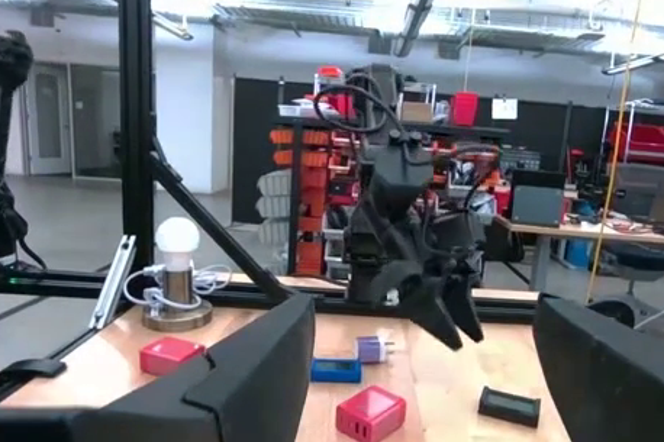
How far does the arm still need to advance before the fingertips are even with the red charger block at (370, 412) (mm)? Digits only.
260
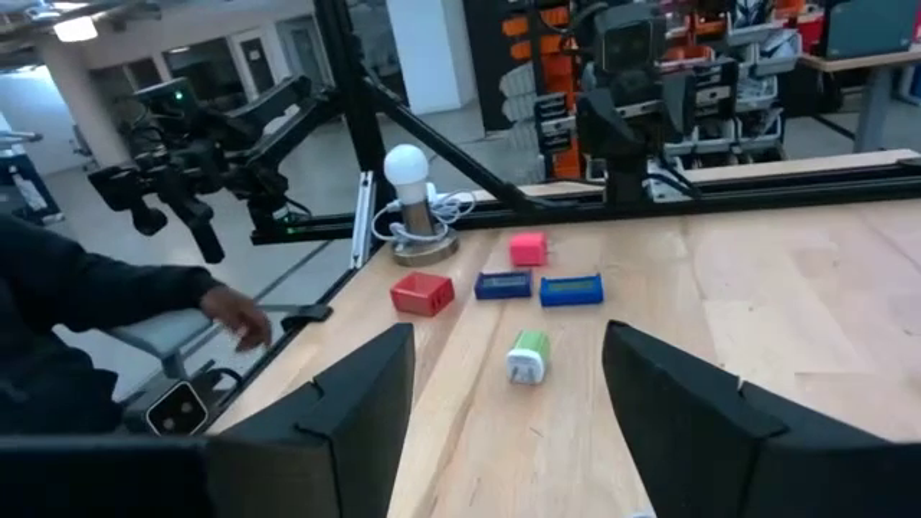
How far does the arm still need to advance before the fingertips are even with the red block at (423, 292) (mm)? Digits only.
360
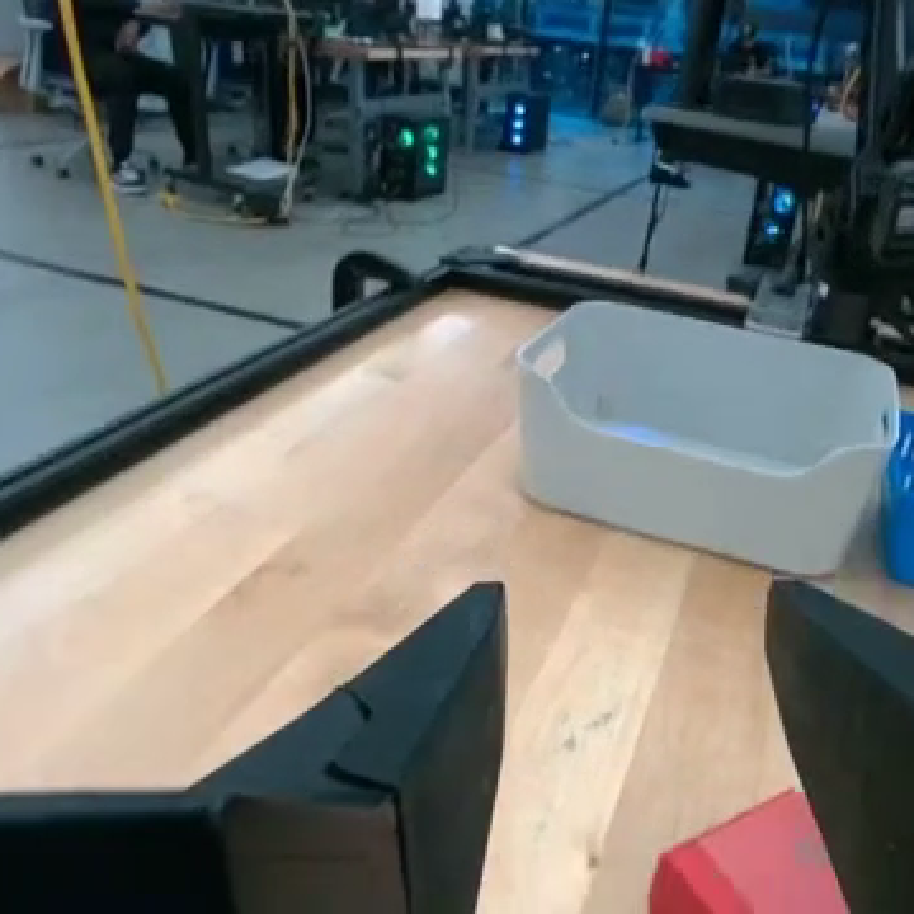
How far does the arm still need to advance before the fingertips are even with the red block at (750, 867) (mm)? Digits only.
87
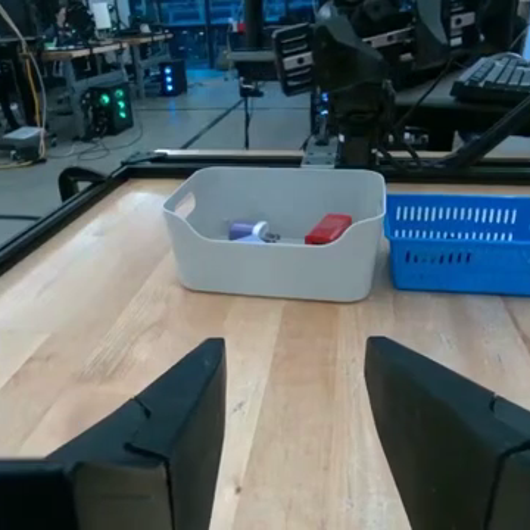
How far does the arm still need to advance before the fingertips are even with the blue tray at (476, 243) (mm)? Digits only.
273
